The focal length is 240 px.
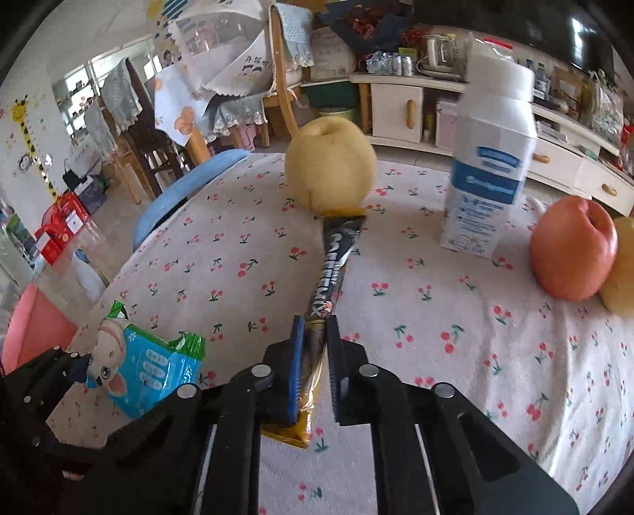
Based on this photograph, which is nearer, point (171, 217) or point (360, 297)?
point (360, 297)

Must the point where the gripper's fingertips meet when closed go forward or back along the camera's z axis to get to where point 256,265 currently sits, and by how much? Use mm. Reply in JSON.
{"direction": "forward", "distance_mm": 54}

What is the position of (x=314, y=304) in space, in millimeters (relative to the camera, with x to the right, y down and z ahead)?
(-2, 22, 127)

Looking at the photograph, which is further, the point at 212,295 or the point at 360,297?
the point at 212,295

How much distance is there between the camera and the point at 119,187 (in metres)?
2.134

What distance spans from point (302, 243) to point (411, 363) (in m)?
0.118

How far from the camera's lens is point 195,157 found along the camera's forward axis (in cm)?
108.6

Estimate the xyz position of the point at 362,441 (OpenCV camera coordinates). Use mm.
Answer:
(21, 87, 94)

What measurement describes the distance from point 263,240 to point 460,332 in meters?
0.163

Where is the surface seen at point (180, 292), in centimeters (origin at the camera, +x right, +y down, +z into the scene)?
(-11.4, 2.5, 17.7)

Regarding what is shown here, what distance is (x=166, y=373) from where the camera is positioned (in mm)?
101

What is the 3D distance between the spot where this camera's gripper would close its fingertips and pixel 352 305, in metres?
0.028

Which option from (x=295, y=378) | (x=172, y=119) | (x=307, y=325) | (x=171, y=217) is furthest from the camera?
(x=172, y=119)

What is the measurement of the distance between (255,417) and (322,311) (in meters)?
0.071

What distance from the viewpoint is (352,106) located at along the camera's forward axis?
1084 millimetres

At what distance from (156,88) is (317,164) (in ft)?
3.860

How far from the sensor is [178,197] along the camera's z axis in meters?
0.280

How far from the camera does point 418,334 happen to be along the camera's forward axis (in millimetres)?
126

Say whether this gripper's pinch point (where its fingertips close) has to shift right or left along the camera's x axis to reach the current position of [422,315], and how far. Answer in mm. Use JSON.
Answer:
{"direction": "right", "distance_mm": 60}

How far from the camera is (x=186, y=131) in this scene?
3.123 ft

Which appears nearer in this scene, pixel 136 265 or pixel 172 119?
pixel 136 265

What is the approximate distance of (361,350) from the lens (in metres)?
0.090

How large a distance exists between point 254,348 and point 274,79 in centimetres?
121.1

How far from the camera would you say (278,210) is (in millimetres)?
225

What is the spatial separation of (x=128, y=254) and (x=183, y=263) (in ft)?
4.362

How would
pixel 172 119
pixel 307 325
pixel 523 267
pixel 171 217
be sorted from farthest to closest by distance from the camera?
pixel 172 119 → pixel 171 217 → pixel 523 267 → pixel 307 325

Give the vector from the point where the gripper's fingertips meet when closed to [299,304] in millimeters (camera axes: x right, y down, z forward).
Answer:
(-13, -10, 24)
